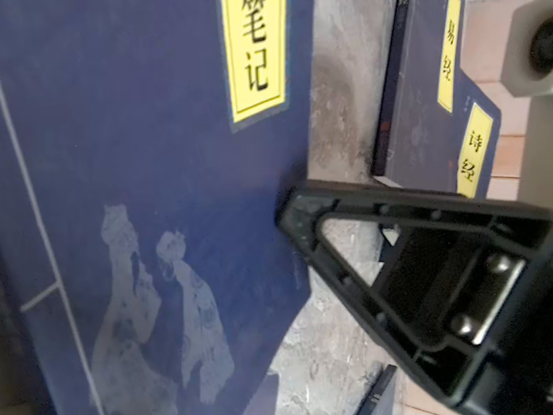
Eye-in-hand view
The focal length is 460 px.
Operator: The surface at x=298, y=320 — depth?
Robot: Its depth is about 24 cm.
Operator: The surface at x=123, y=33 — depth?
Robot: Its depth is about 8 cm.
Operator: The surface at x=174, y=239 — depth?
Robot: Its depth is about 10 cm.
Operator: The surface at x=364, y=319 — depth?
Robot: Its depth is about 16 cm.
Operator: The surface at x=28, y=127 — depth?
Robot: Its depth is about 6 cm.
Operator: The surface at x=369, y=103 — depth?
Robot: Its depth is about 31 cm.
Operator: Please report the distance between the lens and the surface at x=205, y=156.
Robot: 11 cm or so.
